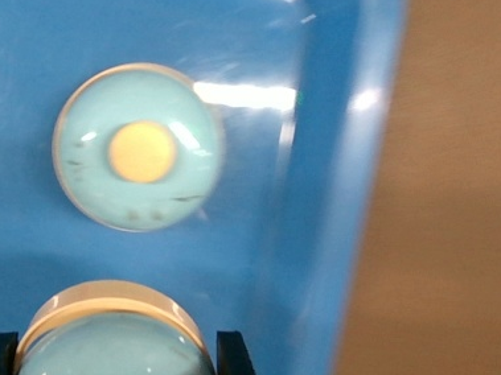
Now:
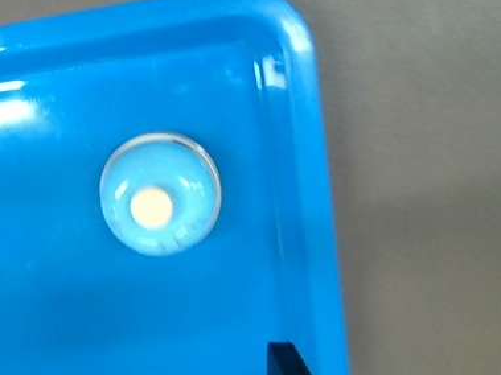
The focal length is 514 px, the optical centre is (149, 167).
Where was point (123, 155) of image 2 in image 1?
[118, 76]
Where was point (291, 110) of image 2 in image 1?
[349, 90]
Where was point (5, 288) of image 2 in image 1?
out of view
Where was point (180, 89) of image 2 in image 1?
[204, 28]
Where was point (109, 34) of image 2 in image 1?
out of view
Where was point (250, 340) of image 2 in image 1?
out of view
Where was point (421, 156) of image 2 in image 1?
[446, 204]
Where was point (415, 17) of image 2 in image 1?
[488, 44]
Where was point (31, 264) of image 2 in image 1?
out of view
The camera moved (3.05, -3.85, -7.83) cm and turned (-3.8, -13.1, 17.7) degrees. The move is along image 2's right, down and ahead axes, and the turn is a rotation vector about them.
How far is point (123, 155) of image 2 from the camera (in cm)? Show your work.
Same point in image 1: (118, 76)
Lens distortion: small
Corrected for the turn = (118, 76) rotated by (3.8, 13.1, -17.7) degrees = (203, 36)
Parallax in y = 36 - 155 = -119 px
Pixels from centre = 36 - 167 = -131 px
Depth = (focal length × move down - pixels from centre × move ahead) / parallax = (514 × (-3.85) - (-131) × (-7.83)) / (-119) = (-1978.9 - 1025.73) / (-119) = -3004.63 / (-119) = 25.2 cm
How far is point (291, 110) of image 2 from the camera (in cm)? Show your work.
Same point in image 1: (349, 90)
Lens distortion: small
Corrected for the turn = (349, 90) rotated by (3.8, 13.1, -17.7) degrees = (458, -42)
Parallax in x = 458 - 291 = 167 px
Pixels from centre = 458 - 149 = 309 px
Depth = (focal length × move right - pixels from centre × move ahead) / parallax = (514 × 3.05 - 309 × (-7.83)) / 167 = (1567.7 - (-2419.47)) / 167 = 3987.17 / 167 = 23.9 cm
